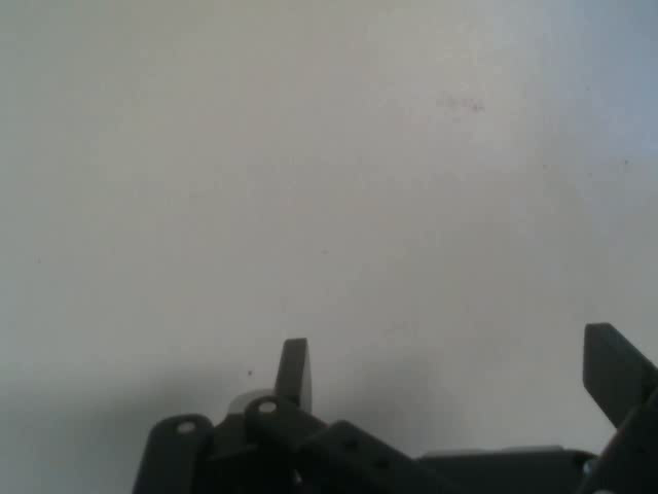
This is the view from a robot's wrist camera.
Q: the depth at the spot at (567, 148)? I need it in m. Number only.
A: 0.287
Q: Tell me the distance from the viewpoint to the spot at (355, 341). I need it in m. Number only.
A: 0.285
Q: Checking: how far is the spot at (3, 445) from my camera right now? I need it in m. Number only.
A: 0.275
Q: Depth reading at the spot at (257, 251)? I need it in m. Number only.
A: 0.279
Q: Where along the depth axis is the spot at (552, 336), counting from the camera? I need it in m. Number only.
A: 0.291
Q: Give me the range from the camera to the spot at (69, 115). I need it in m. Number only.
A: 0.270
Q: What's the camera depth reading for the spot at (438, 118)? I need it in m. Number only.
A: 0.282
